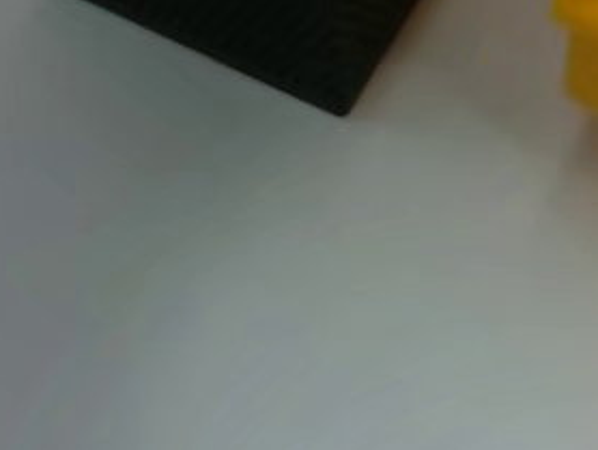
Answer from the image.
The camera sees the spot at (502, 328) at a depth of 235 millimeters.
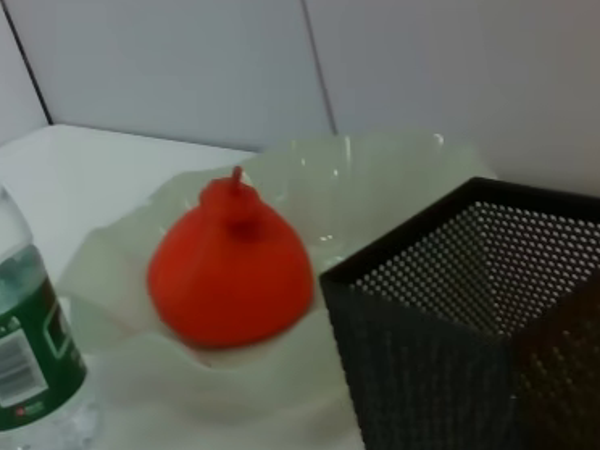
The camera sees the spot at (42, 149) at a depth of 890 millimeters.
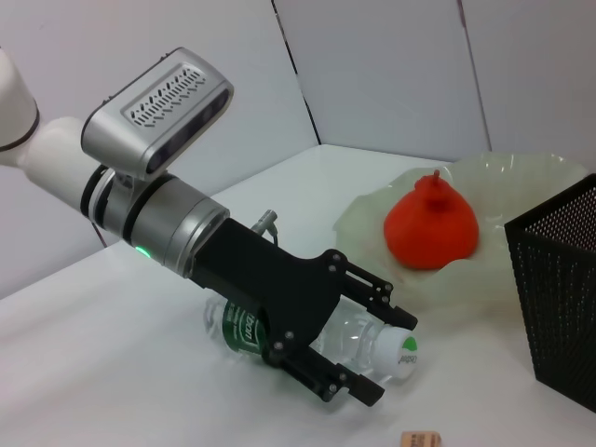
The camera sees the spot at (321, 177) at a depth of 848 millimeters.
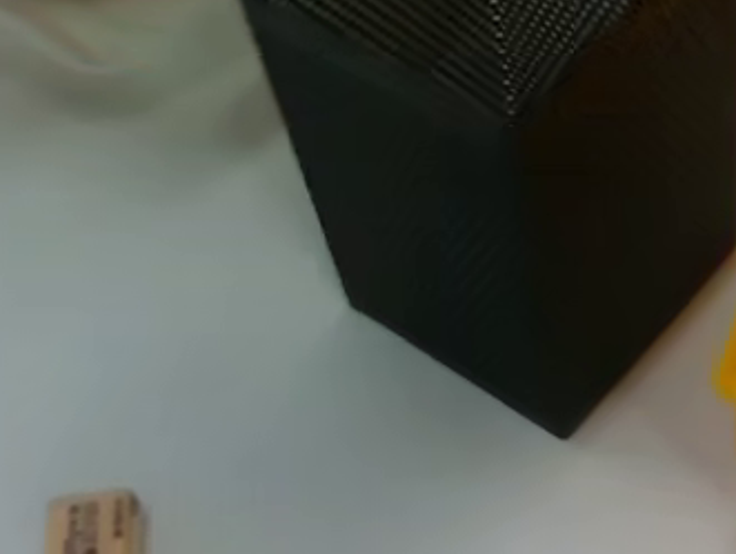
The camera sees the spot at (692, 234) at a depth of 309 millimeters.
